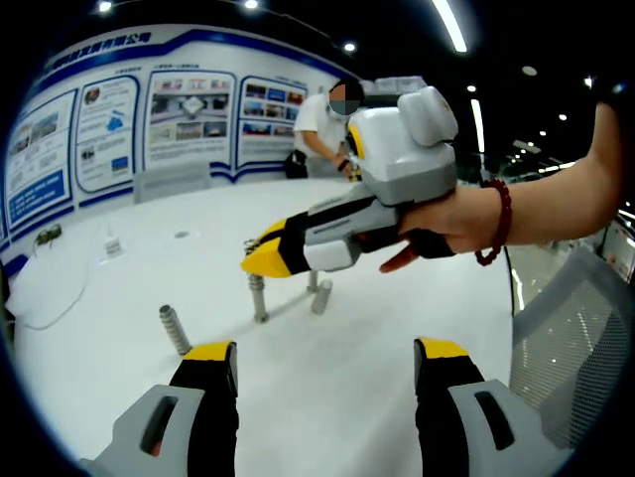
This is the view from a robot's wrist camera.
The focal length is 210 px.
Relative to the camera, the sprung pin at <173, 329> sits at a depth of 5.3 in.
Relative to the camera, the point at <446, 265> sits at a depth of 14.0 in.
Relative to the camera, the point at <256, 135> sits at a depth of 83.3 in.
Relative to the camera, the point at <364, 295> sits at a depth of 10.6 in.
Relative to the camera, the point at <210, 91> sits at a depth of 59.3 in.
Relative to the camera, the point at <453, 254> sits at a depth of 6.4 in.
